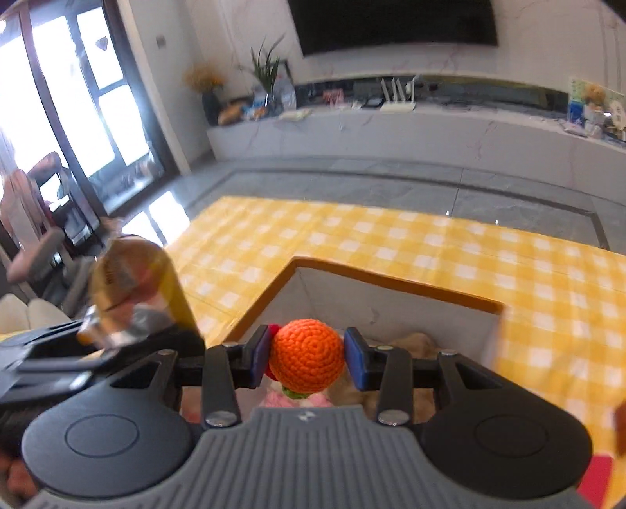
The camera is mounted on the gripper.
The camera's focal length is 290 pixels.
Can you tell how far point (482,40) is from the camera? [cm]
97.6 cm
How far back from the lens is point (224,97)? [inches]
89.3 in
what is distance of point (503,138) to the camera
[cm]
117.5 cm
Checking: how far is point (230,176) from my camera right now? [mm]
2085 mm
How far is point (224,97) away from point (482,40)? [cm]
212.2 cm
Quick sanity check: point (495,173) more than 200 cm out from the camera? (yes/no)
no
